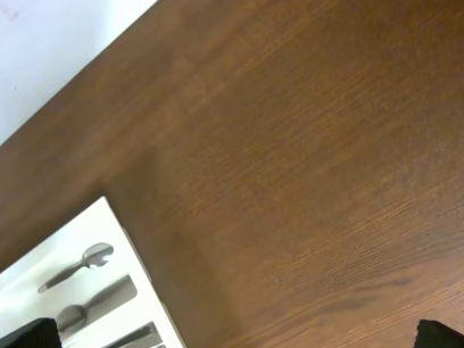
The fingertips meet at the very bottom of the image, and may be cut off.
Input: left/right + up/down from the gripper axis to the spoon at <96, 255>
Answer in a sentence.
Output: It's 17.5 cm to the left and 18.2 cm down in the gripper's frame.
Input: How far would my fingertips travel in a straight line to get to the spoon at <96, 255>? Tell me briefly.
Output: Close to 40.9 cm.
